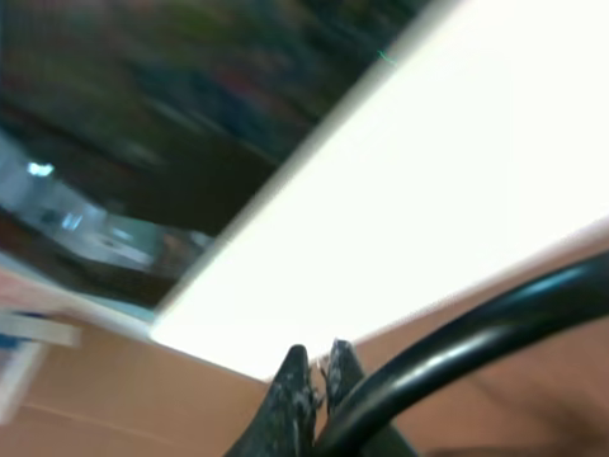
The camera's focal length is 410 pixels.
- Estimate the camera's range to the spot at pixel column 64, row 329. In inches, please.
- Estimated at 36.2 inches.
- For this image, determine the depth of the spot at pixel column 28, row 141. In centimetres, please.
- Maybe 107.5 centimetres.
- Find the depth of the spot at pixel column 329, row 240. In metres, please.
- Somewhere near 0.695 metres.
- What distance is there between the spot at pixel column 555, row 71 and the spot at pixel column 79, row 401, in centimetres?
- Somewhere around 107.3 centimetres.
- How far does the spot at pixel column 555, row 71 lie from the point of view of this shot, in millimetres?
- I'd estimate 413 millimetres.
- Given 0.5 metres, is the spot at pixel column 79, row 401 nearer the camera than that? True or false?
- false
